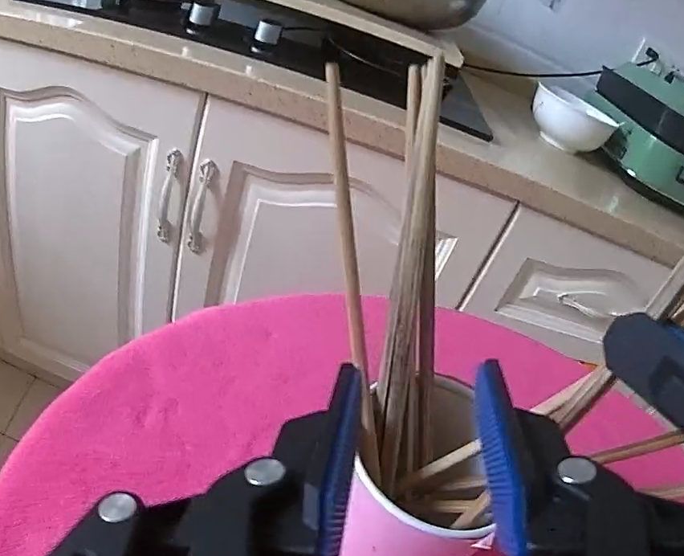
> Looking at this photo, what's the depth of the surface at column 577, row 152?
Approx. 0.733 m
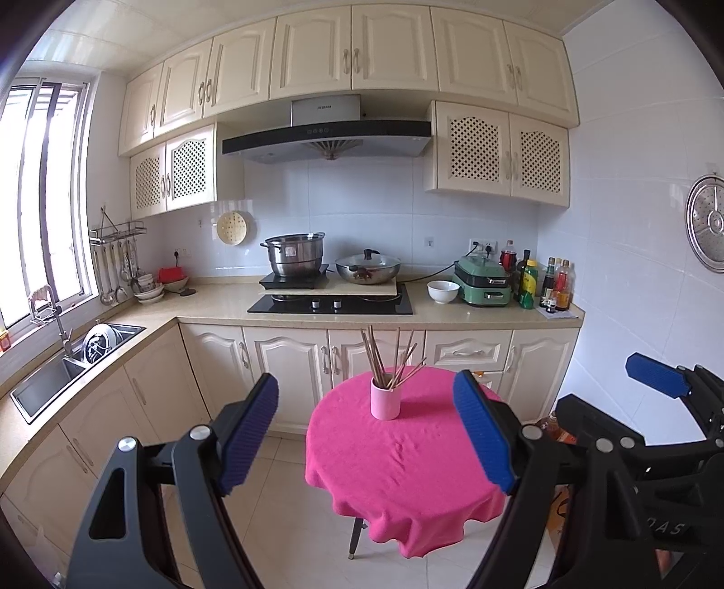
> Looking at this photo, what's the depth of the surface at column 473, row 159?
Approx. 1.091 m
